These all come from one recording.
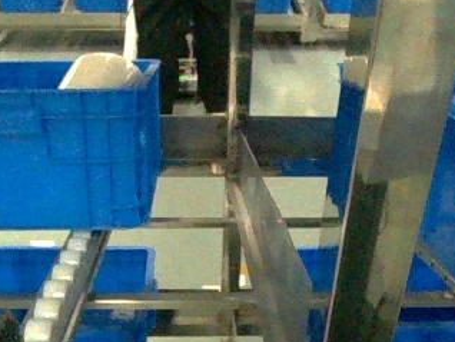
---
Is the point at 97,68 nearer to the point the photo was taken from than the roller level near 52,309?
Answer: No.
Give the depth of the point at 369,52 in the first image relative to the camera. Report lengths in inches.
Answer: About 9.4 in.
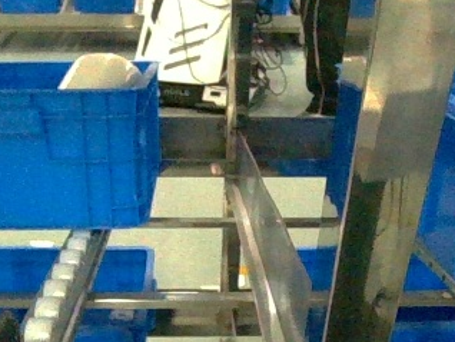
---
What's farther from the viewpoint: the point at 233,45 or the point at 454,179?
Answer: The point at 233,45.
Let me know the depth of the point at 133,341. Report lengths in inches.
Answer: About 37.7 in.
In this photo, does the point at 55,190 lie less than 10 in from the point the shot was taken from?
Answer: No.
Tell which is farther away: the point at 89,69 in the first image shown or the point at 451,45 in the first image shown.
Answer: The point at 89,69 in the first image shown.
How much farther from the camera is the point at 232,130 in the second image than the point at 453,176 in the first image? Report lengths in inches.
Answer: 19.0 in.
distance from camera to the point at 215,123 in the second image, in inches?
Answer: About 41.7 in.
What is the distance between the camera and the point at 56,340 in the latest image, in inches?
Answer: About 18.9 in.
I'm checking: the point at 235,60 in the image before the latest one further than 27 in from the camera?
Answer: Yes.
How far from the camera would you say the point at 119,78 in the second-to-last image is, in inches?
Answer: About 34.8 in.
